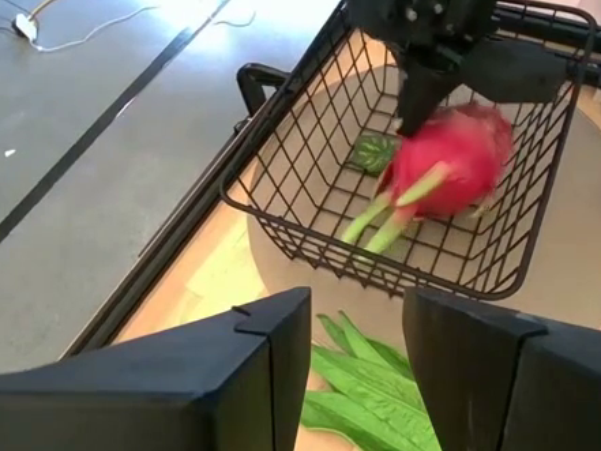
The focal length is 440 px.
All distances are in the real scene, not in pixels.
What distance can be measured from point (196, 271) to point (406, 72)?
27.3 centimetres

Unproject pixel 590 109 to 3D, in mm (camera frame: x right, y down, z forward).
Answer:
(317, -127, 468)

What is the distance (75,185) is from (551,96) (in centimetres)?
170.2

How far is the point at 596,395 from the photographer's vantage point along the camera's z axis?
4.6 centimetres

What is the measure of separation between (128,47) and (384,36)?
206.5 centimetres

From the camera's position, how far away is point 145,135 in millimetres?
1735

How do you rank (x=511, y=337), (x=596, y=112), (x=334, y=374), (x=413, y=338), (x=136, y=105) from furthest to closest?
(x=136, y=105) → (x=596, y=112) → (x=334, y=374) → (x=413, y=338) → (x=511, y=337)

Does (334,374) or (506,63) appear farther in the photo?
(334,374)

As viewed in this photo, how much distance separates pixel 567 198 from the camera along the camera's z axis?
0.42 m

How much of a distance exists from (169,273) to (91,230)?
1.23 metres

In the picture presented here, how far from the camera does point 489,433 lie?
0.218 feet

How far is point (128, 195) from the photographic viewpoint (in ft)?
5.22

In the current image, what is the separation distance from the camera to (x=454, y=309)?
0.259ft

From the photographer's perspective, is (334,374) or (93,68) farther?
(93,68)

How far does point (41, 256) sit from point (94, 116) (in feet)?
2.11

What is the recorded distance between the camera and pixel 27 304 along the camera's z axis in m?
1.44

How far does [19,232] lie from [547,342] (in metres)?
1.85

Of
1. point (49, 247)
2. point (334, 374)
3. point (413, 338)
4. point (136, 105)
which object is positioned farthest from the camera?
point (136, 105)

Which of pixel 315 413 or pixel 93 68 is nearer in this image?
pixel 315 413

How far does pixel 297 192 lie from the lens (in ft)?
1.54

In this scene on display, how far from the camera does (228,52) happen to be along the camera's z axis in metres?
1.93

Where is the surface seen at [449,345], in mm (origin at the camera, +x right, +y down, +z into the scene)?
(28, 23, 81)

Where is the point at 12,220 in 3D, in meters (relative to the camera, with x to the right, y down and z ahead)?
(-1.043, -0.019, 1.634)
